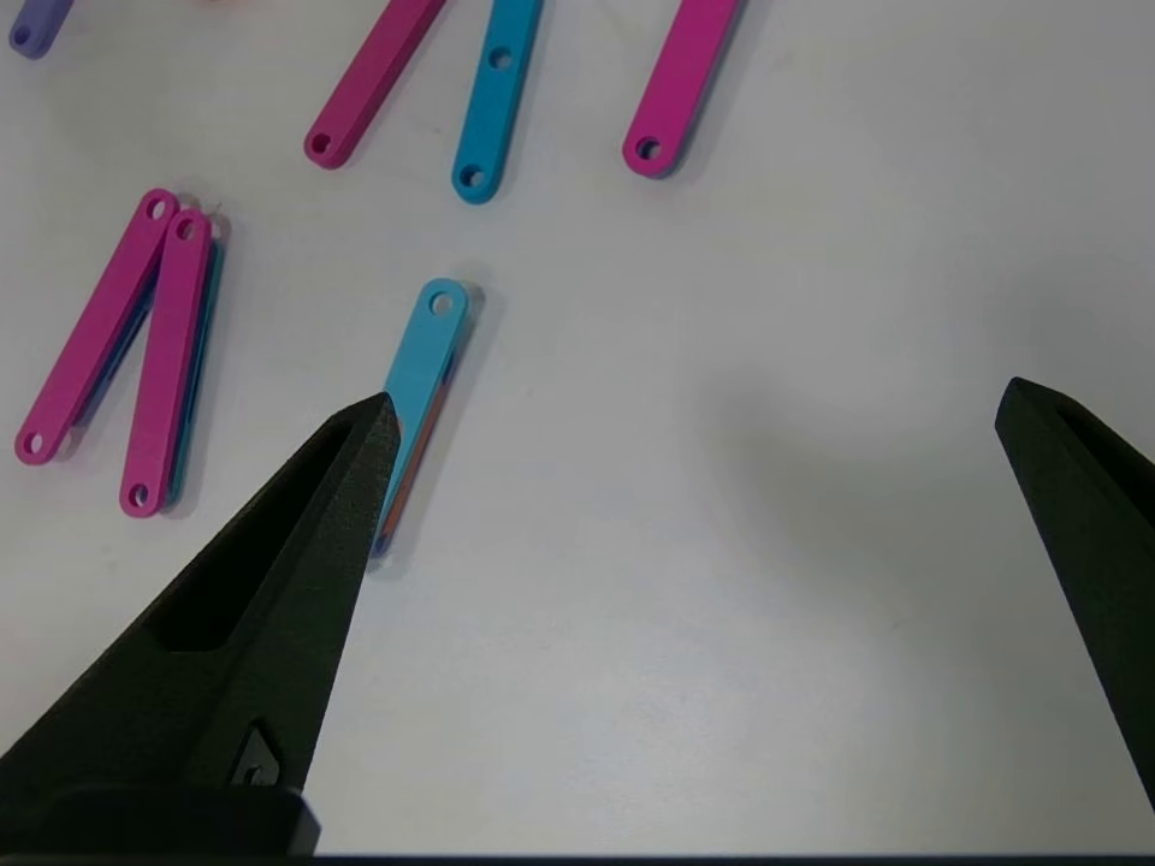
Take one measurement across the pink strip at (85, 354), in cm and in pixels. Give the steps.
Physical span: about 12.8 cm
Endpoints: (28, 463), (170, 194)
Span in pixels = sqrt((170 - 28)^2 + (463 - 194)^2) = 304 px
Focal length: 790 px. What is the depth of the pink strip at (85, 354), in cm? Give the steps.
Distance = focal length * physical span / span in pixels = 790 * 12.8 / 304 = 33.3 cm
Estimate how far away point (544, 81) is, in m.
0.312
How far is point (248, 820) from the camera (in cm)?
6.1
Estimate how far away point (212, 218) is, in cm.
33.9
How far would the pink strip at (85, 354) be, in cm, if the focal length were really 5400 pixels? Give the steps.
Distance = focal length * physical span / span in pixels = 5400 * 12.8 / 304 = 227.4 cm
